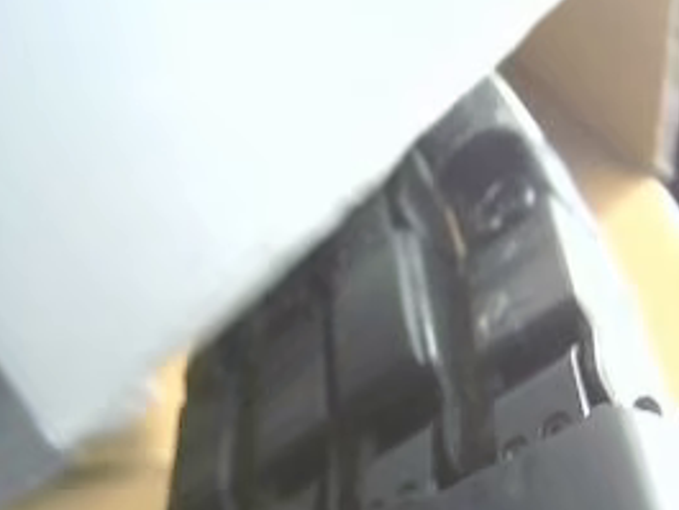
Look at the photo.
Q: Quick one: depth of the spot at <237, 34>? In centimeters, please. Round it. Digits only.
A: 15
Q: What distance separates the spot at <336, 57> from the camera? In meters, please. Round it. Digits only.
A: 0.15
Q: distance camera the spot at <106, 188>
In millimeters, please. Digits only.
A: 155
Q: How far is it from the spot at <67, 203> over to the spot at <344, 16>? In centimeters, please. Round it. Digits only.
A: 6
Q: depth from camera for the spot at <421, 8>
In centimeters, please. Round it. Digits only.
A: 14
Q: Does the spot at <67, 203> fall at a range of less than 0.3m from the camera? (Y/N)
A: Y
